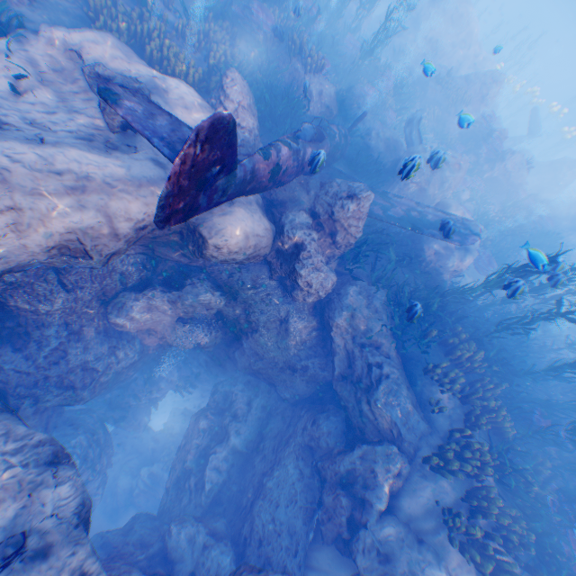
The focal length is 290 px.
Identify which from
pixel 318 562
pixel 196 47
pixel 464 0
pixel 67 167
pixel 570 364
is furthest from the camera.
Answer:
pixel 464 0

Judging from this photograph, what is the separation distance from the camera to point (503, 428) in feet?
28.6

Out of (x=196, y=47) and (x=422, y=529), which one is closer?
(x=422, y=529)

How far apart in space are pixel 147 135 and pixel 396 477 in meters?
9.43

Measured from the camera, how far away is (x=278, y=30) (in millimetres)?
10547

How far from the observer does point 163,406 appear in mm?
24547

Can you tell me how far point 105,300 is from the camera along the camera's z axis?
26.4 feet

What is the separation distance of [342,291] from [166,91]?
7500 mm

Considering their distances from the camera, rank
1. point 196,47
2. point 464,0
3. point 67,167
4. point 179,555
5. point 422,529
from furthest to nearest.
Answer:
1. point 464,0
2. point 196,47
3. point 179,555
4. point 422,529
5. point 67,167

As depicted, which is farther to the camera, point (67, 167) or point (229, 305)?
point (229, 305)

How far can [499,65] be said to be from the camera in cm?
2647

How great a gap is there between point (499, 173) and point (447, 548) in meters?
20.3

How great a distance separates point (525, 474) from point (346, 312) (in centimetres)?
699

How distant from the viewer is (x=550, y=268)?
27.5ft

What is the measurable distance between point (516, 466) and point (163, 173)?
1202 cm

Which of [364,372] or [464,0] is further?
[464,0]

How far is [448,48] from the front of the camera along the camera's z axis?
23.8 m

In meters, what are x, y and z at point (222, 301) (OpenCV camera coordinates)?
(-1.95, 0.39, 8.61)

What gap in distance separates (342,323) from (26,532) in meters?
7.68

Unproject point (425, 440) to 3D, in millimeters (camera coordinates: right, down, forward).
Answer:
(3751, 4169, 7871)

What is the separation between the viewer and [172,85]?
7.86 m

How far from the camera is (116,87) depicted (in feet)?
17.1

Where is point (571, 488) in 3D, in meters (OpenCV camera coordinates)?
(9.20, 6.49, 9.34)
